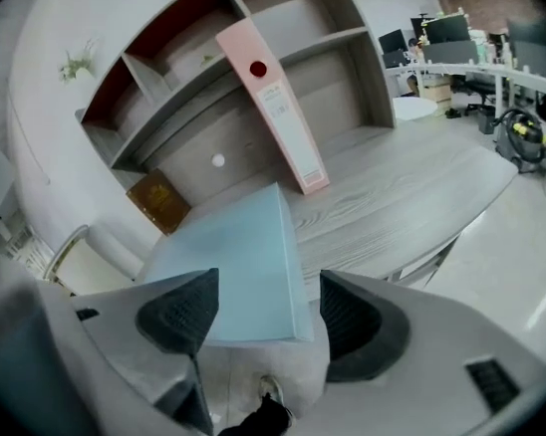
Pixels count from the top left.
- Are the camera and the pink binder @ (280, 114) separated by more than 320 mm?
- No
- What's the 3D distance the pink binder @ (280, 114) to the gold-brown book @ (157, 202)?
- Around 530 mm.
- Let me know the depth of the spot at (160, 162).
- The spot at (160, 162) sits about 482 mm away.
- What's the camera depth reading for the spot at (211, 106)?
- Approximately 375 mm.
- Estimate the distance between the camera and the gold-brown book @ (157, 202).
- Roughly 475 mm from the viewpoint.
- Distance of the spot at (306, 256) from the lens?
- About 210 mm from the camera.
